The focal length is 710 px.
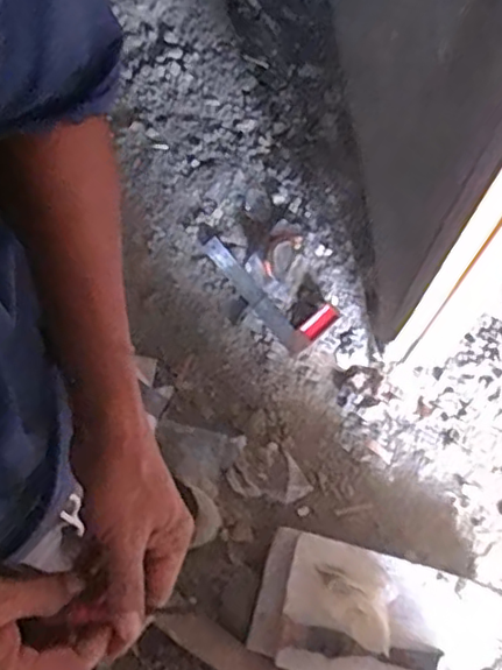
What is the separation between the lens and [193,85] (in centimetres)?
158.5

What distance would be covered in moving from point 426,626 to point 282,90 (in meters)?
1.097

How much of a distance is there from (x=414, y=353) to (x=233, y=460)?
39.6 cm

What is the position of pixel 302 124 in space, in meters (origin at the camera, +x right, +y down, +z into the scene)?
(0.110, -0.453, 1.501)

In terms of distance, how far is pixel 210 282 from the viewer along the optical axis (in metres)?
1.436

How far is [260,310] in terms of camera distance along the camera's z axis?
1.406 m

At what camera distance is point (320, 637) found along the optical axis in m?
1.090

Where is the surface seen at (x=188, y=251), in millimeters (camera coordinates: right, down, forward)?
(-129, -173, 1456)

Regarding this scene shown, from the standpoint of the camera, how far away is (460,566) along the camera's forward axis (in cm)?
125.5

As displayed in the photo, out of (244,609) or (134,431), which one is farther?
(244,609)

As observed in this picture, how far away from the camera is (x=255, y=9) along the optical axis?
161.6 centimetres

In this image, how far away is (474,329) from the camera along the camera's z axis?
1364 mm

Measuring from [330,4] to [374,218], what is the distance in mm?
506

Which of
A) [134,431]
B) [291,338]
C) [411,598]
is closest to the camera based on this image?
[134,431]

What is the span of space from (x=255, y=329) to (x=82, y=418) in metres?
0.942

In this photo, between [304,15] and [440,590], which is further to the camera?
[304,15]

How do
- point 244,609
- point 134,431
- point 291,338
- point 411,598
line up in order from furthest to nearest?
point 291,338 > point 244,609 > point 411,598 > point 134,431

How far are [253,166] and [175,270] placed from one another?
28.1 cm

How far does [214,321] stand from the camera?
1425mm

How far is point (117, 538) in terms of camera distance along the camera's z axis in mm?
455

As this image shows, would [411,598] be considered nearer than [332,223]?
Yes

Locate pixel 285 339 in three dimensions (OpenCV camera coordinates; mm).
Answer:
(68, 8, 1384)

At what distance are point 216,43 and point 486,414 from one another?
1.013 metres
